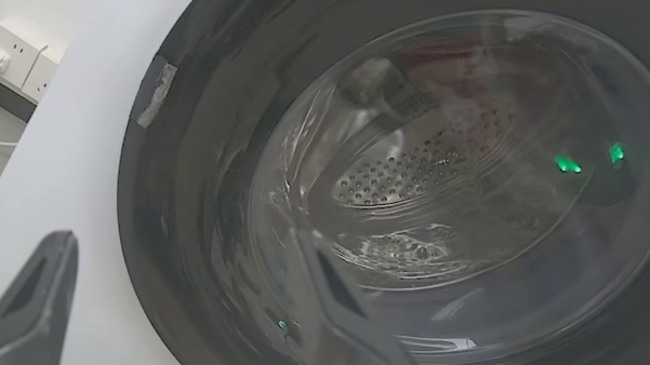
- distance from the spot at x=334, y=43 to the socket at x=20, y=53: 825 millimeters
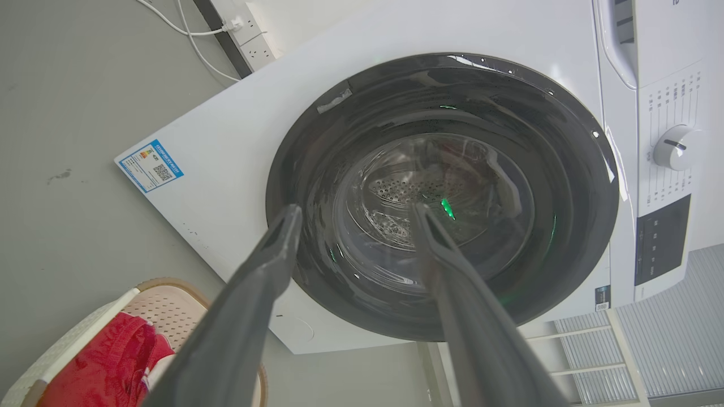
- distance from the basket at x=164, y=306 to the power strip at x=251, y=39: 840 millimeters
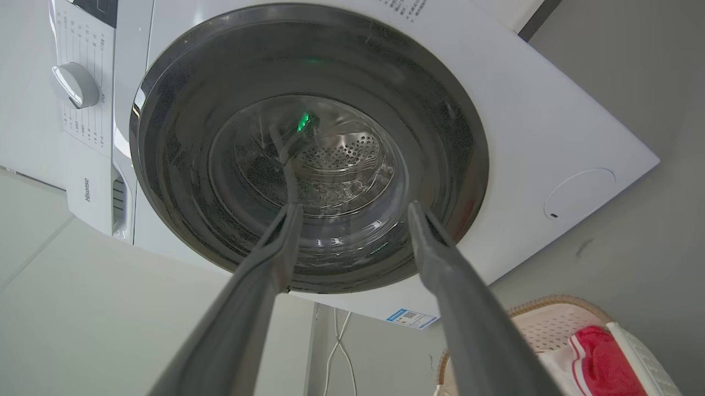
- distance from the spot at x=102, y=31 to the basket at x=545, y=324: 716 millimeters
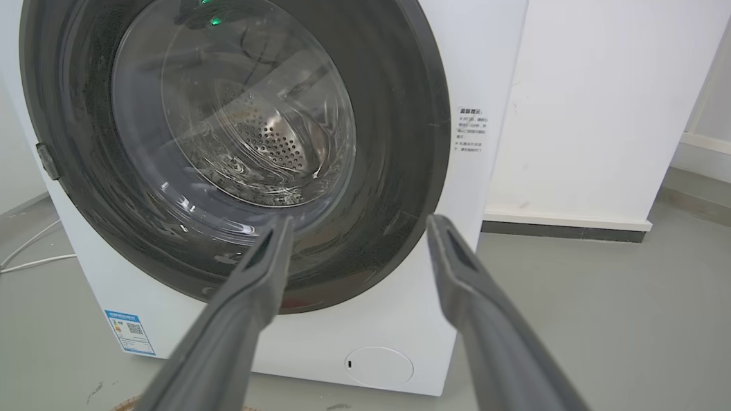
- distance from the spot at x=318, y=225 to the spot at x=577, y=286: 769 millimeters
